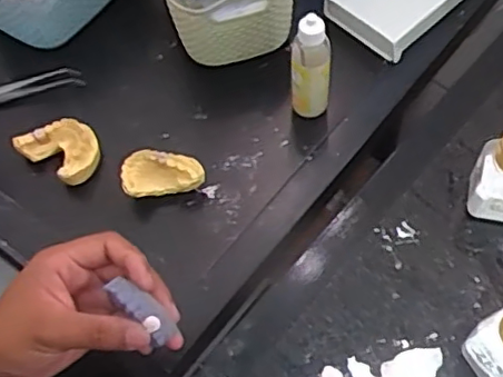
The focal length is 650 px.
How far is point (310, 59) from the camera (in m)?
0.55
